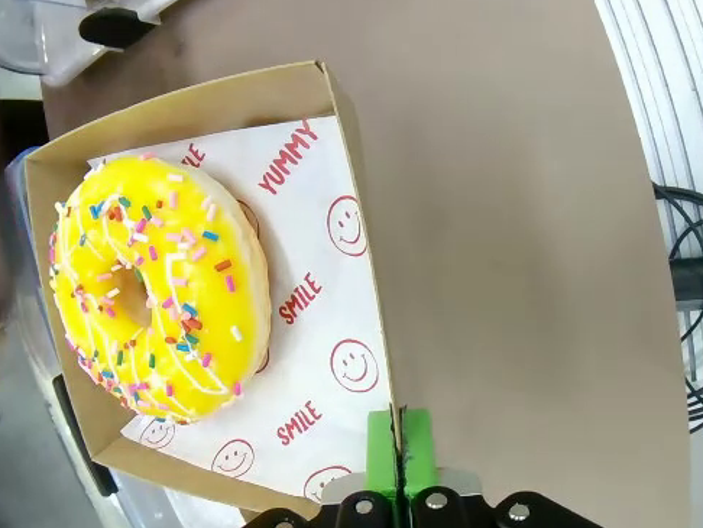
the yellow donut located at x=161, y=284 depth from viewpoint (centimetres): 14.8
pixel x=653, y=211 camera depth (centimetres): 33.3
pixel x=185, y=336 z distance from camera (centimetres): 14.8
